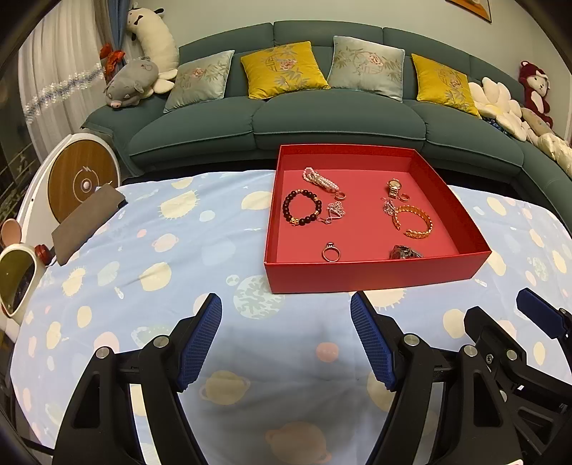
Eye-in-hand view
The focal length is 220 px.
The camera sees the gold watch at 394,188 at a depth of 30.2 centimetres.
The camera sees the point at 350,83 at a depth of 92.3 centimetres.
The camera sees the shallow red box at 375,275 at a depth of 18.6 centimetres.
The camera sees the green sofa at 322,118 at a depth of 73.9 centimetres.
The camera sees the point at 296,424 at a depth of 12.9 centimetres.
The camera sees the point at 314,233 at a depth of 26.6 centimetres.
